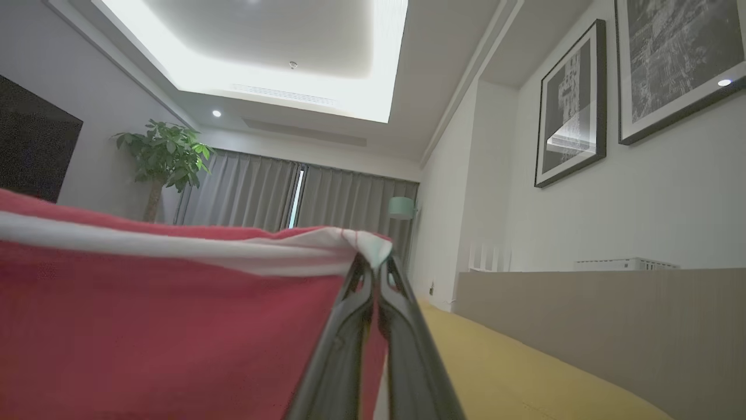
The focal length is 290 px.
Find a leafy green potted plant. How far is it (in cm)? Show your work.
Position in the image: (166, 154)
Edges: (153, 119), (183, 191)
Span in the image = √((183 − 153)² + (191 − 119)²) = 78 px
Actual span ≈ 76.9 cm
Depth = focal length × actual span / span in the image = 290 × 76.9 / 78 = 285.9 cm
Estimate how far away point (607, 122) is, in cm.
105.3
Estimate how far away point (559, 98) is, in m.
1.333
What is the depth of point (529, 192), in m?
1.537
